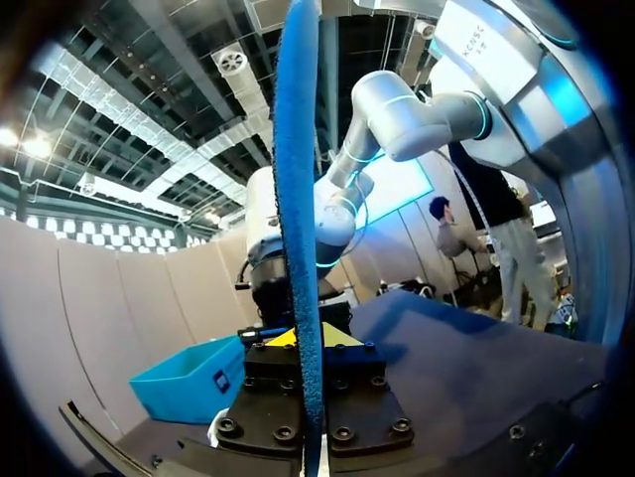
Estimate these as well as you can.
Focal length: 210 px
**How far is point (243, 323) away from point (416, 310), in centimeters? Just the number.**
256.2

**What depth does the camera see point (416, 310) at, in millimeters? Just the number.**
589

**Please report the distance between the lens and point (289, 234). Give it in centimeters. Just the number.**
5.1

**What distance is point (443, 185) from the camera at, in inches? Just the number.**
80.7

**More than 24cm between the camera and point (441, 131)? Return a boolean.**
True

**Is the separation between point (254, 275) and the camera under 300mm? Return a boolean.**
True

